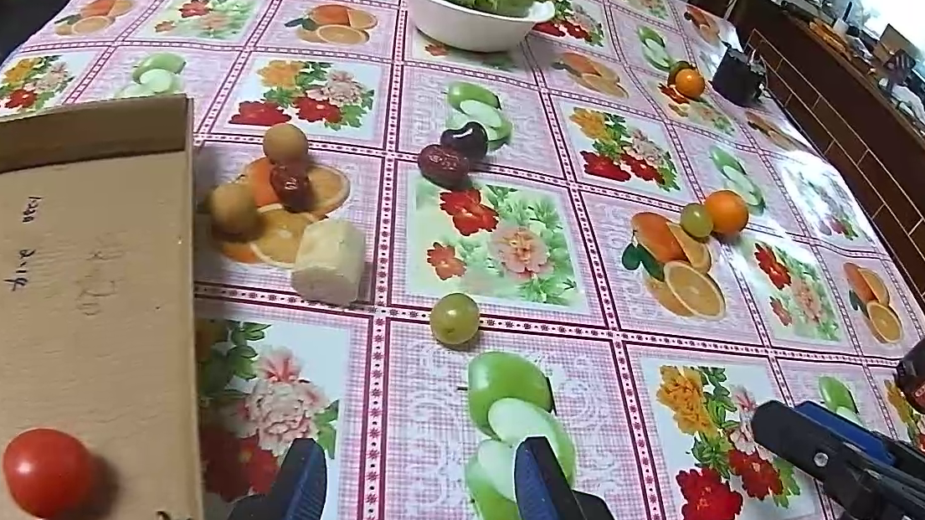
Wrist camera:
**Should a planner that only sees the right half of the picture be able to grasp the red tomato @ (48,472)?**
no

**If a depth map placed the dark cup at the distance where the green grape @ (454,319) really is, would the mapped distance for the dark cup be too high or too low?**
too low

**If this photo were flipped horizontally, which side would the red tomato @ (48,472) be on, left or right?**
right

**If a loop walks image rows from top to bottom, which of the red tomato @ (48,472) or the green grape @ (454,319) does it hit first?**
the green grape

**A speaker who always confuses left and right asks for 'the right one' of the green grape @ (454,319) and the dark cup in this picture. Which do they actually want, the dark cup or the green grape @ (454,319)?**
the green grape

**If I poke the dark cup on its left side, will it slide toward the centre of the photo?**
no

